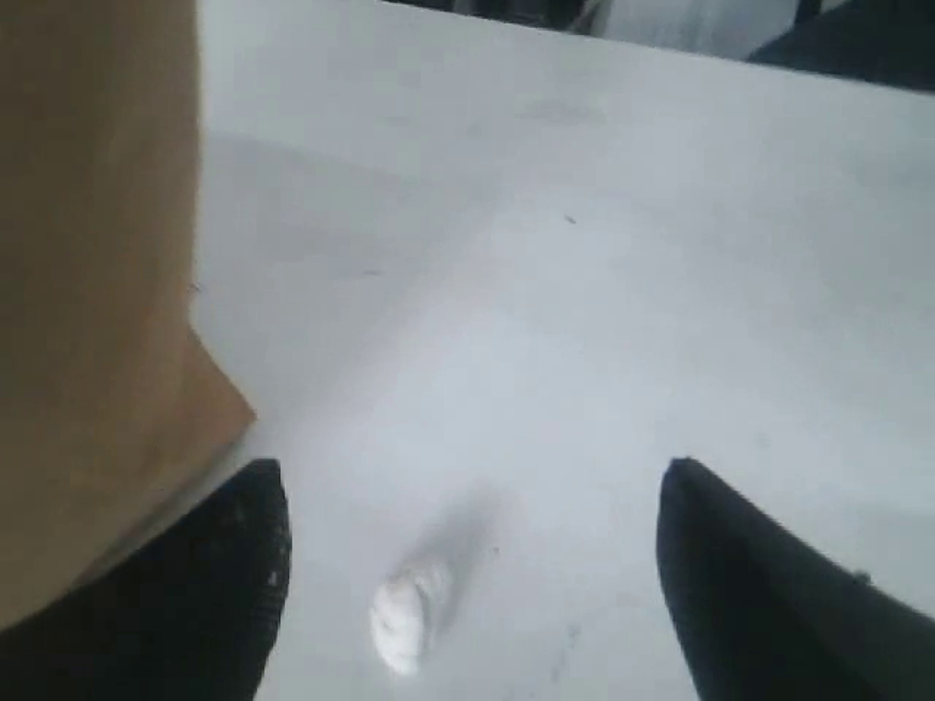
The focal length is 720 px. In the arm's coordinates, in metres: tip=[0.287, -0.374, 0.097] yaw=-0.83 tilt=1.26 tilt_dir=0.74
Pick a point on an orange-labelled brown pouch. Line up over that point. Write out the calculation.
Orange-labelled brown pouch: pixel (119, 409)
Where the gripper would land: below the picture
Gap right in the picture ≈ -0.080 m
Gap up in the picture ≈ 0.046 m
Picture right, in the arm's axes = (cos(yaw), sin(yaw)) = (cos(-0.83), sin(-0.83)) = (0.675, -0.738)
Picture up, in the arm's axes = (-sin(yaw), cos(yaw)) = (0.738, 0.675)
Move = gap right × picture right + gap up × picture up = -0.080 × (0.675, -0.738) + 0.046 × (0.738, 0.675) = (-0.020, 0.090) m
New position = tip + move = (0.287, -0.374) + (-0.020, 0.090) = (0.267, -0.284) m
Length of the move = √((-0.020)² + 0.090²) = 0.092 m
Lined up already (within 0.02 m)? 0.092 ≥ 0.02, so no
